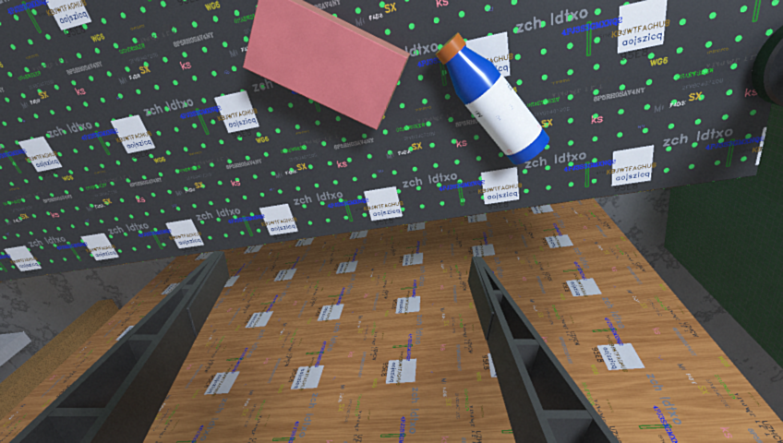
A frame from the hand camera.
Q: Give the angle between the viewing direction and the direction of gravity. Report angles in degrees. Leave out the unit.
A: 29
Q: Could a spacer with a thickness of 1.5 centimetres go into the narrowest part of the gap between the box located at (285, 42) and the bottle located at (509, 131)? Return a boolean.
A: true
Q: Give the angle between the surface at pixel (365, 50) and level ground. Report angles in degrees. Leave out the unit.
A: 0
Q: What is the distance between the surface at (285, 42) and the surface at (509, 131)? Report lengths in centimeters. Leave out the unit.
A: 24.6
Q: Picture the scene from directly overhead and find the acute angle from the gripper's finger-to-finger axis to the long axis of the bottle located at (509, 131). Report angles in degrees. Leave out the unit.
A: 45
